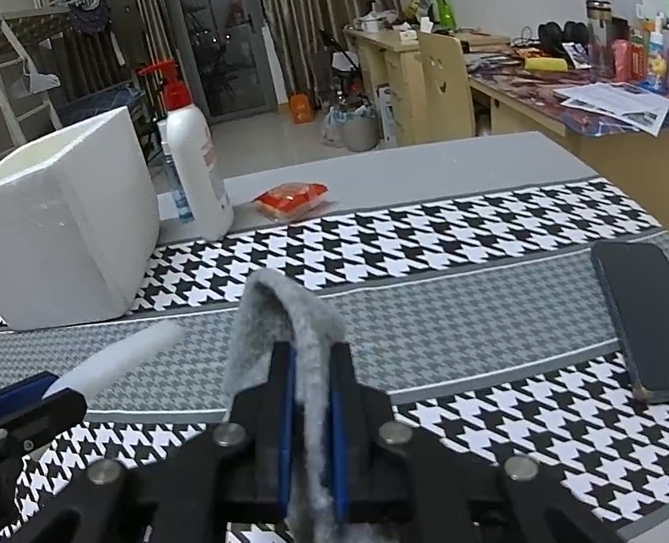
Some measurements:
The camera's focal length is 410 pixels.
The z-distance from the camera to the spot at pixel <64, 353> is 317 mm.
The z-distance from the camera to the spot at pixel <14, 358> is 317 mm.
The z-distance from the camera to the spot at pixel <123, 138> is 378 mm.
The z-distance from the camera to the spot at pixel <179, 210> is 483 mm.
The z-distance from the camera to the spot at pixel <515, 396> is 228 mm.
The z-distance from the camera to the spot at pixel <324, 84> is 3167 mm.
